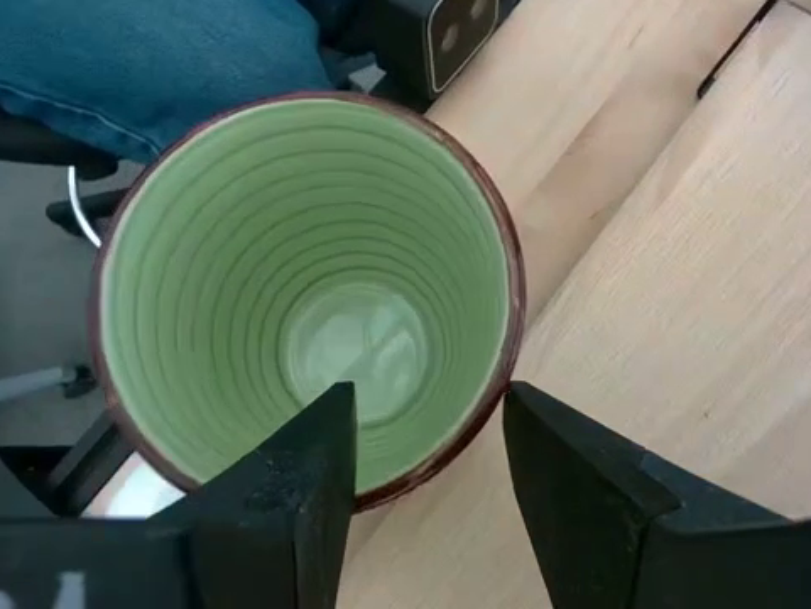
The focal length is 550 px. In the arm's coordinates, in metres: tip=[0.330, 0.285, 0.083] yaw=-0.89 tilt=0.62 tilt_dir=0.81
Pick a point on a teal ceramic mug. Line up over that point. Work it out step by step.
Teal ceramic mug: at (308, 263)
Spot straight below the gripper: (437, 404)
Error right in the picture: about -0.034 m
Error up in the picture: about 0.041 m
Picture right, in the arm's axes = (cos(yaw), sin(yaw)) = (cos(-0.89), sin(-0.89)) = (0.629, -0.777)
Picture up, in the arm's axes = (-sin(yaw), cos(yaw)) = (0.777, 0.629)
Move = error right * picture right + error up * picture up = -0.034 * (0.629, -0.777) + 0.041 * (0.777, 0.629) = (0.010, 0.052) m
Target = tip + move = (0.330, 0.285) + (0.010, 0.052) = (0.340, 0.337) m
Distance to move = sqrt(0.010^2 + 0.052^2) = 0.053 m
Lined up before the move (within 0.02 m)? 0.053 >= 0.02, so no
